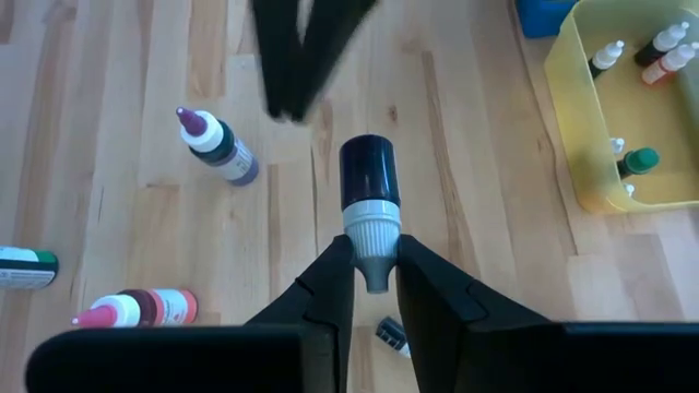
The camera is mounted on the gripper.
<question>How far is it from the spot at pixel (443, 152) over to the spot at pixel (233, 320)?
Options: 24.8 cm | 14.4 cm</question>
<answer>24.8 cm</answer>
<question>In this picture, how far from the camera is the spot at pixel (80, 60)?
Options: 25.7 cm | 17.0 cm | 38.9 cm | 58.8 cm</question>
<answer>38.9 cm</answer>
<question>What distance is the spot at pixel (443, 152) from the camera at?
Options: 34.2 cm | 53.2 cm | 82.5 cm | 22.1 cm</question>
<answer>34.2 cm</answer>
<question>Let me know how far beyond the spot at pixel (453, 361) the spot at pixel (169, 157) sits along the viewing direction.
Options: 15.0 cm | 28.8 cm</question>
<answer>28.8 cm</answer>
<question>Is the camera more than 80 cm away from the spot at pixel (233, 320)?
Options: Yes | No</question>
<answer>No</answer>
